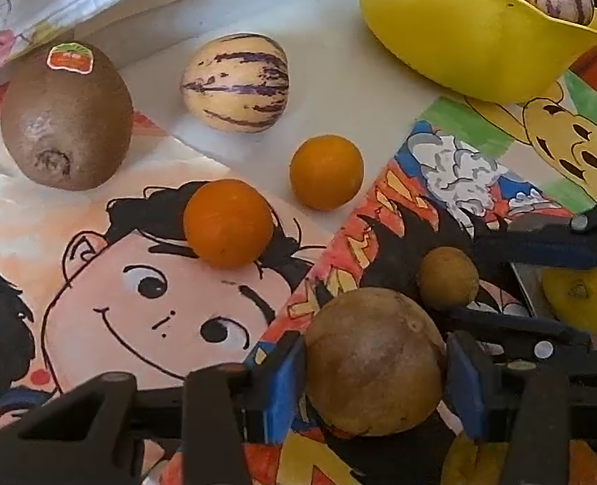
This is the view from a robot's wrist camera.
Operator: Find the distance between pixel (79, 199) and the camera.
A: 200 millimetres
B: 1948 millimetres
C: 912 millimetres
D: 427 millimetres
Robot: A
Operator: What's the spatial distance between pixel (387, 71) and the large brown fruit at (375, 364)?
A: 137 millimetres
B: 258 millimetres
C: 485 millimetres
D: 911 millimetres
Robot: B
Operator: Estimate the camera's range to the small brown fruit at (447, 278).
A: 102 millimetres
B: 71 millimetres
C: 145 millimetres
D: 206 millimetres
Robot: D
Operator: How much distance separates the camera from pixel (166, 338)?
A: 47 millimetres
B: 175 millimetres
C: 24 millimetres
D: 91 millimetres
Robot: B
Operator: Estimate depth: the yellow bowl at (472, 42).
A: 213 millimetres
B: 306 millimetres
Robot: B
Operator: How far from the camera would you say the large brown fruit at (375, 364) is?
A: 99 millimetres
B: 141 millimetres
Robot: B
